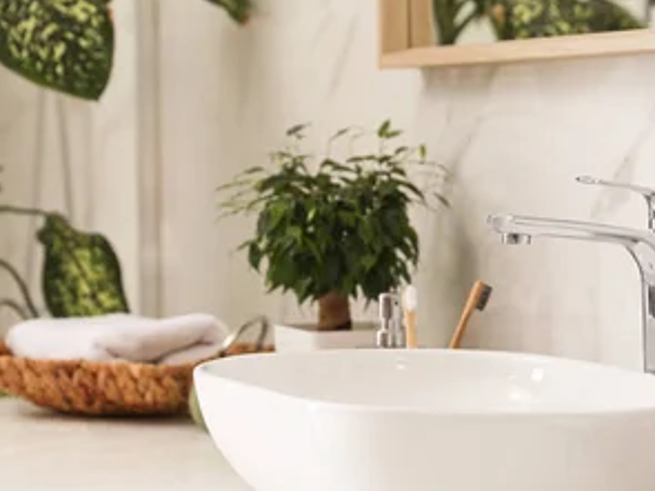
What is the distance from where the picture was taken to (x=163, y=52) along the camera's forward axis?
8.65 feet

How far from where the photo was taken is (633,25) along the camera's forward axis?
1.60 meters

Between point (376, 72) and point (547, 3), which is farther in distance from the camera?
point (376, 72)

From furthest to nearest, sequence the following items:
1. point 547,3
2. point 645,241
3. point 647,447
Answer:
1. point 547,3
2. point 645,241
3. point 647,447

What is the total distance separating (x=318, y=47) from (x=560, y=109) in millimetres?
536

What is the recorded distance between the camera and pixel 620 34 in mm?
1574

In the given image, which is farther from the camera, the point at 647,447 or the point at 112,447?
the point at 112,447

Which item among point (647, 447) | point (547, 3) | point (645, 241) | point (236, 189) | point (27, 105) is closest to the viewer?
point (647, 447)

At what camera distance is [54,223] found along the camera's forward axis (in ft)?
7.96

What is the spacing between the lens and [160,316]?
2.68m

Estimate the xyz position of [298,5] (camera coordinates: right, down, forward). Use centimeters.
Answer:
(-4, -30, 223)

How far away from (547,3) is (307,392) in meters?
0.47

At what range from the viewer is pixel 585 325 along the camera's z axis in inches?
66.5

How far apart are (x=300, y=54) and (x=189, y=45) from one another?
0.36 m

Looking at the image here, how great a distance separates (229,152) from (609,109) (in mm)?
883

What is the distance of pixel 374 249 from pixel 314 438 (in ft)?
2.05

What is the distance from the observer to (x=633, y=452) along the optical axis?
3.71ft

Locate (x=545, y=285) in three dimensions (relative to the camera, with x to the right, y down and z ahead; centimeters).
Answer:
(21, 4, 175)

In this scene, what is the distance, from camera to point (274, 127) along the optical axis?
7.59 feet

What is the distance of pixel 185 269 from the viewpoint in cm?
259

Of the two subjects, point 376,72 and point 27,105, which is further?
point 27,105

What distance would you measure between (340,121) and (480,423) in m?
1.06

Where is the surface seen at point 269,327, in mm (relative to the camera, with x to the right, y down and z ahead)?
(-74, 106, 2328)
